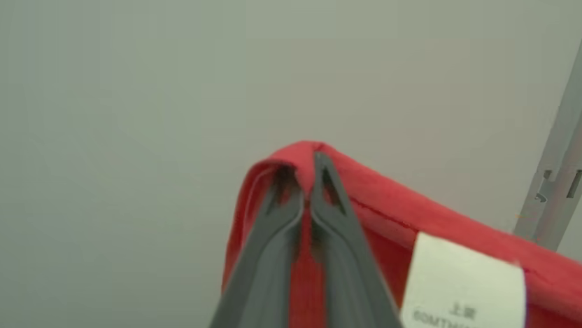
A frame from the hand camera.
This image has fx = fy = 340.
What's the distance to the point at (201, 5) from the camera position? (Unit: cm) Answer: 28.1 cm or so.
What's the distance to the point at (133, 36) from the camera position? (Unit: cm) Answer: 28.9 cm or so.
What's the distance to the point at (468, 121) from the camera position? (Unit: cm) Answer: 33.1 cm or so.
What's the distance to the point at (413, 135) from the camera position? (Unit: cm) Answer: 33.3 cm or so.
What's the distance to the point at (203, 19) from the camera position? (Unit: cm) Answer: 28.6 cm or so.
